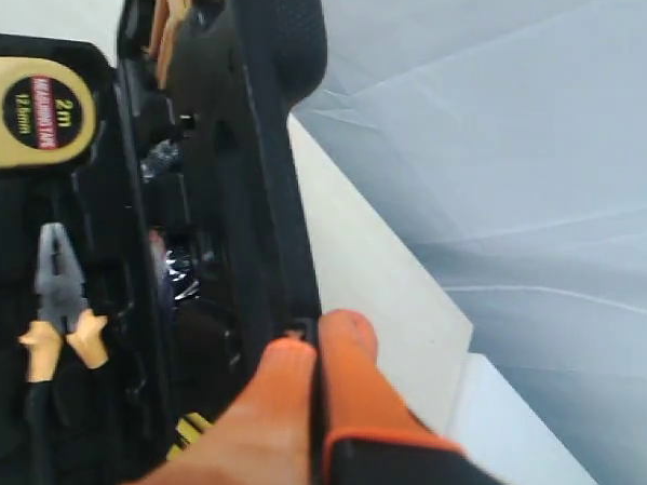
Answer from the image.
(1) How far does the point at (458, 270) lie from the point of view of this shot? I need it in mm.
Solution: 648 mm
(2) Please tell me the depth of the point at (313, 297) as seen from the camera. I need it in mm.
Solution: 114 mm
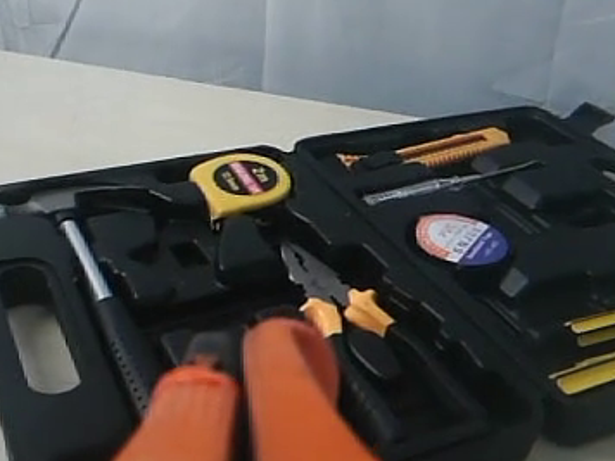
(3) How far does the point at (527, 434) lie from the point of view of this shot? I need it in mm.
Solution: 378 mm
(4) Please tell me the depth of the point at (211, 392) as seen from the camera. I need it in mm.
Solution: 95 mm
